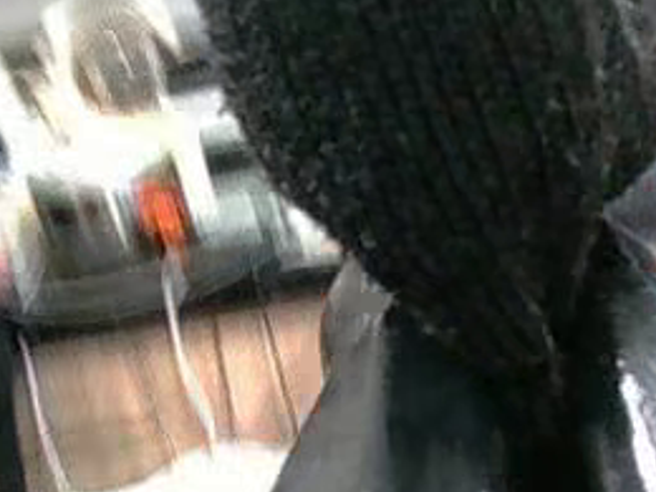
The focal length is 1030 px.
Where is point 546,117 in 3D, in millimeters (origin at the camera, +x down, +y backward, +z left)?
(-8, -59, -13)

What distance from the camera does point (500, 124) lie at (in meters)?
0.059

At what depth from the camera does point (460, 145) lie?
59 millimetres

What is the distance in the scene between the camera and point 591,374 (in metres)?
0.062

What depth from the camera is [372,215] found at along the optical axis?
6.1 cm

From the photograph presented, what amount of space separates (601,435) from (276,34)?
0.030 m

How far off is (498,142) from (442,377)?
15 mm

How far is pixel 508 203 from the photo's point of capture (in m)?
0.060

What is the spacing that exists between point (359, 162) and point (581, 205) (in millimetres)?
14

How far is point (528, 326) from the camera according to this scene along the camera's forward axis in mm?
62

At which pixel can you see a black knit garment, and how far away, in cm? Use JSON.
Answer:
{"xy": [394, 11], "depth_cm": 5.8}

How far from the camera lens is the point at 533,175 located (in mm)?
60

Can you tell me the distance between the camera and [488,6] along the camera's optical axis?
0.058 metres

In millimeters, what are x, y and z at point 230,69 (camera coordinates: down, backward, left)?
(-10, -62, 6)
